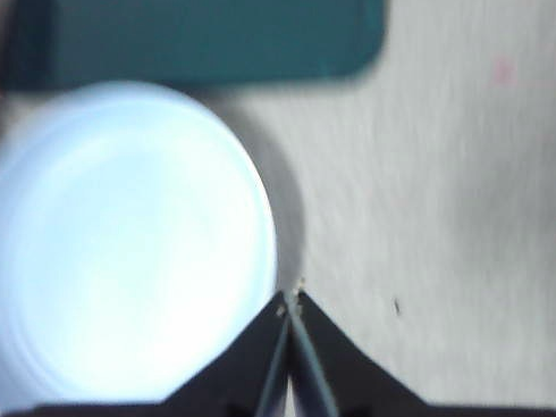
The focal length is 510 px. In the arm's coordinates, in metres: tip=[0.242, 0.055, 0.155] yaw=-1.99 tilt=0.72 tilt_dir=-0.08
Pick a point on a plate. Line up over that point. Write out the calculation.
Plate: at (112, 242)
Where the gripper would land: (369, 348)
Error right in the image: about -0.151 m
Error up in the image: about 0.061 m
Image right, in the arm's axes = (cos(yaw), sin(yaw)) = (cos(-1.99), sin(-1.99)) = (-0.407, -0.913)
Image up, in the arm's axes = (-sin(yaw), cos(yaw)) = (0.913, -0.407)
Move = error right * image right + error up * image up = -0.151 * (-0.407, -0.913) + 0.061 * (0.913, -0.407) = (0.117, 0.113) m
Goal = tip + move = (0.242, 0.055) + (0.117, 0.113) = (0.359, 0.168) m
Length of the move = sqrt(0.117^2 + 0.113^2) = 0.163 m
Lined up already (within 0.02 m)? 0.163 >= 0.02, so no
